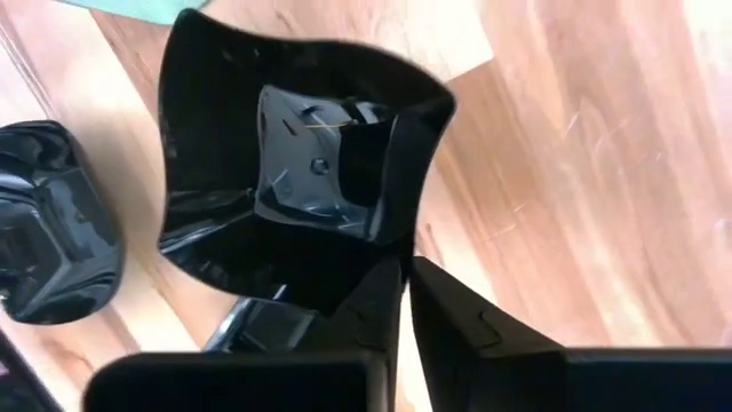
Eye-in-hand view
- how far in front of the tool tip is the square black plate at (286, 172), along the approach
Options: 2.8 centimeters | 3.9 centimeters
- 2.8 centimeters
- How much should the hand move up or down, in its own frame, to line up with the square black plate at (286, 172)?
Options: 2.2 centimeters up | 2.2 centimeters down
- 2.2 centimeters up
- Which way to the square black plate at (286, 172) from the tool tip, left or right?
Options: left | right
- left
